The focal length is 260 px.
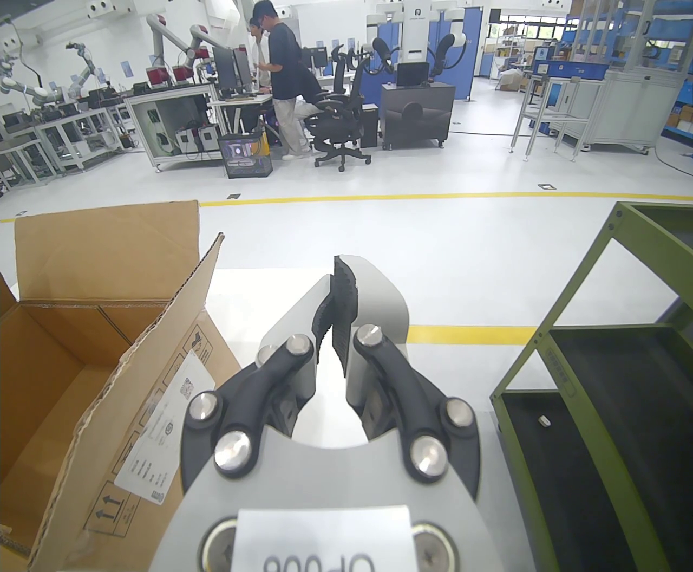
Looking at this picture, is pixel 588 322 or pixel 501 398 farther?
pixel 588 322

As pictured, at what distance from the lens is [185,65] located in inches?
124.18

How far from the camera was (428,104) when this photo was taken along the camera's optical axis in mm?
2778

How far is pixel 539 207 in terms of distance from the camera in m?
1.92

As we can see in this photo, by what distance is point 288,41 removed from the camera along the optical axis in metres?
2.25

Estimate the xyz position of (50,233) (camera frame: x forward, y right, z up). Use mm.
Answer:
(318, -378, 60)

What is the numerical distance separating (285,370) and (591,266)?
63.6 cm

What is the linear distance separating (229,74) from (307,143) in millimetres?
1091

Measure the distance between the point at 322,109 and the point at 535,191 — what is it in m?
2.10

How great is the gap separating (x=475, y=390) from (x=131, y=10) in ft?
22.95

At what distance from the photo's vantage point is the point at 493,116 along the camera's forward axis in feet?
12.94

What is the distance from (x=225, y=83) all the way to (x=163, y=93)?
722mm

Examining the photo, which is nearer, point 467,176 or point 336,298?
point 336,298

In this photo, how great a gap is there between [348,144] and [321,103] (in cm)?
71.7

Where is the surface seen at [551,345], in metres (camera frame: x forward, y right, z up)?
(0.574, 0.501, -0.156)

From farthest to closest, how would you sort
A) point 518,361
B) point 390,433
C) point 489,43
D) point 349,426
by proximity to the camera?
point 489,43, point 518,361, point 349,426, point 390,433

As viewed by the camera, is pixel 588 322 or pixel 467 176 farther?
pixel 467 176

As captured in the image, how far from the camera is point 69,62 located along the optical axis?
3.83m

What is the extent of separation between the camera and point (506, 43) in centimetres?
479.8

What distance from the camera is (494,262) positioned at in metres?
1.48

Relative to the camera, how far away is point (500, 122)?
3715 mm

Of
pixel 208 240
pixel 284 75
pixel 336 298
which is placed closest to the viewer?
pixel 336 298

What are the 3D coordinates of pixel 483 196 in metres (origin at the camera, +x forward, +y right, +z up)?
(2.117, 1.233, 0.688)
